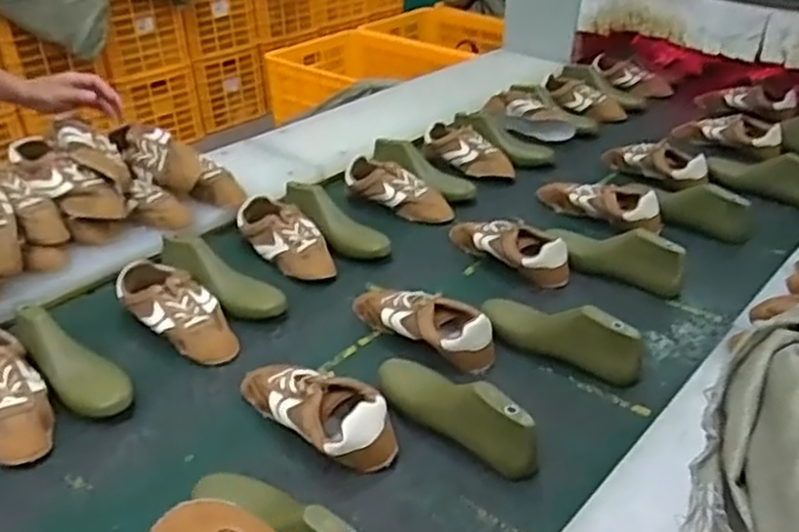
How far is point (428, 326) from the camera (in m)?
1.022
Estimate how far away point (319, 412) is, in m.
0.878
